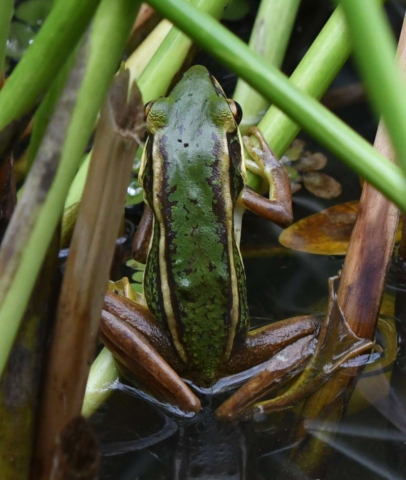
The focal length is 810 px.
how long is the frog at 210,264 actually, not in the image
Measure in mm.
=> 66
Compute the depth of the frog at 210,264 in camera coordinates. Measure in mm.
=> 152
